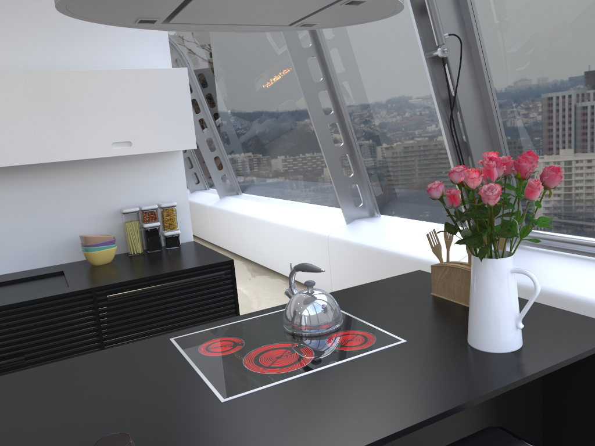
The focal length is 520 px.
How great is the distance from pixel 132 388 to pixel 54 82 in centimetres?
212

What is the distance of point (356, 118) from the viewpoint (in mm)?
4424

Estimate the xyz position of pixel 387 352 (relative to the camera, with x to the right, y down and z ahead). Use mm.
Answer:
(281, 406, 1611)

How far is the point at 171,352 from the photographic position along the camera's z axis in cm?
177

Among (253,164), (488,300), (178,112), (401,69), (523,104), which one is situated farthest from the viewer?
(253,164)

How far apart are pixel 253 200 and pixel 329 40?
3085mm

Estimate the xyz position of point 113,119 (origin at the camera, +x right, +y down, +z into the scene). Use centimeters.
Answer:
(-111, -63, 311)

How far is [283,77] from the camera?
519 cm

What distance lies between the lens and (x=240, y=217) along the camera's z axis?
6.56 m

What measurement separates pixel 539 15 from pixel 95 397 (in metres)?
2.68

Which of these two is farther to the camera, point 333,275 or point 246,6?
point 333,275

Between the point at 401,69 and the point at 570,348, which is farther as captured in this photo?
the point at 401,69

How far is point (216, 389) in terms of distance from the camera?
146 cm

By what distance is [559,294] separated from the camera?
2.65 metres

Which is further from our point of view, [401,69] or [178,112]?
[401,69]

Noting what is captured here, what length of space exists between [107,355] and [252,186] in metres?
5.61

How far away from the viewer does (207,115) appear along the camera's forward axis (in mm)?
7531

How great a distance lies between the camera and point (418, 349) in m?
1.61

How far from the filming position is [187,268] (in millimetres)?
2954

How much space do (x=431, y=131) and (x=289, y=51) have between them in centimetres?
140

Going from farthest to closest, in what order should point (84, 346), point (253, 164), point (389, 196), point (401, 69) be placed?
1. point (253, 164)
2. point (389, 196)
3. point (401, 69)
4. point (84, 346)

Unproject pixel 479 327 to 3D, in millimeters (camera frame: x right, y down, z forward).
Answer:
(551, 317, 1558)

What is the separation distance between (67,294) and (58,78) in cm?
125
